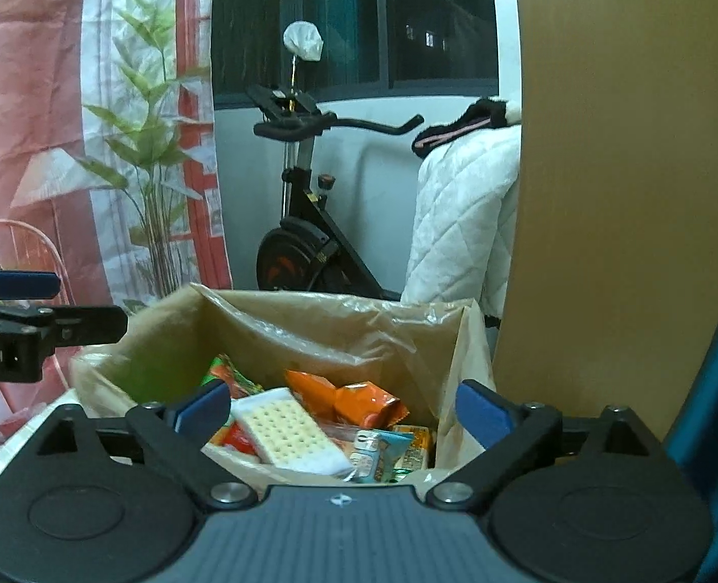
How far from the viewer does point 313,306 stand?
0.36 metres

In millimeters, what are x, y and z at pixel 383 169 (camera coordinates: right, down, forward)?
(90, -441, 1325)

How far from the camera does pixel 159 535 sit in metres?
0.04

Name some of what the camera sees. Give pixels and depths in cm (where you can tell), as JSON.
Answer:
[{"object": "cracker pack", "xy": [288, 431], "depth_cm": 25.6}, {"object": "plant", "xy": [151, 159], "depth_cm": 87.0}, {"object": "exercise bike", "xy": [303, 240], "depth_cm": 123.6}, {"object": "red chair", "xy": [4, 250]}]

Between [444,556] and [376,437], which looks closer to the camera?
[444,556]

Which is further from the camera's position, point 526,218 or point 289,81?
point 289,81

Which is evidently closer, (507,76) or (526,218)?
(526,218)

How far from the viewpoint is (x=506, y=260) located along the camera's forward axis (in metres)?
0.67

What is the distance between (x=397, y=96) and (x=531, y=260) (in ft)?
3.33

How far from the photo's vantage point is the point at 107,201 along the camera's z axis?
81.1 cm

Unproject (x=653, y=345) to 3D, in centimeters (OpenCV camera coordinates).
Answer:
(38.7, 7.0, 38.2)

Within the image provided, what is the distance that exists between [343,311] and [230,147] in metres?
1.30

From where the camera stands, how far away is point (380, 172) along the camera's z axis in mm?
1339

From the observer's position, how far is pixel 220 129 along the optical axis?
134.6 centimetres

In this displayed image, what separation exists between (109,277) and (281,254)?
62.8 cm

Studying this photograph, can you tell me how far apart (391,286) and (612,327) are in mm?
1049

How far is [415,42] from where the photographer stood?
1.20 metres

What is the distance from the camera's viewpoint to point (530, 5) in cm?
33.6
